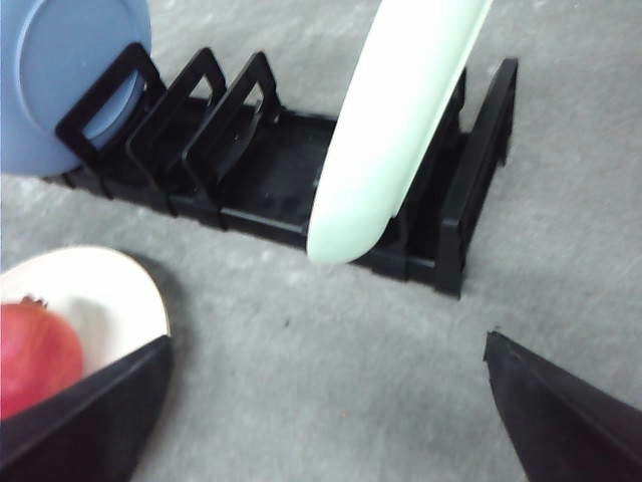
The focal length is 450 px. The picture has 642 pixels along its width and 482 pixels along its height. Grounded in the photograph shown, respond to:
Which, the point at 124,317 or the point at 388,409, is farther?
the point at 124,317

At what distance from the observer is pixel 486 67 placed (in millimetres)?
360

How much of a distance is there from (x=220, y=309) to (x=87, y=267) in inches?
4.45

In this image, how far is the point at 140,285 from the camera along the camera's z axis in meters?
0.316

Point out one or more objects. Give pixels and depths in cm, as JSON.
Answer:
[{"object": "pomegranate", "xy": [36, 356], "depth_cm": 25.8}, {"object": "white plate", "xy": [99, 286], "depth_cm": 33.5}]

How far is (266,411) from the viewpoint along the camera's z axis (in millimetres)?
261

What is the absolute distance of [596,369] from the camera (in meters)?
0.230

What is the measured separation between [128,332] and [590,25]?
41.5 cm

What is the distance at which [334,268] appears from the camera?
0.298 metres

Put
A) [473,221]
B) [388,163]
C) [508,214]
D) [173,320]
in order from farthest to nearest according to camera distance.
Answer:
[173,320] > [508,214] > [473,221] > [388,163]

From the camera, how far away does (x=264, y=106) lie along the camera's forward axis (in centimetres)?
35.1

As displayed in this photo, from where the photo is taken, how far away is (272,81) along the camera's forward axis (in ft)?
1.117

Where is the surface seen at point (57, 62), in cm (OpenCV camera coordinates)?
(-18.5, -12.0, 30.9)

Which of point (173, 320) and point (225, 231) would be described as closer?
point (173, 320)

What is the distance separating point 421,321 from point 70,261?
26.0 centimetres

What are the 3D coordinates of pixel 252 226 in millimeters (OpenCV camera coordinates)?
(-55, -9, 319)

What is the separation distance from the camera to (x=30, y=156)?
33.0 cm

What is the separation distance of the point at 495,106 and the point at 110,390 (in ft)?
0.725
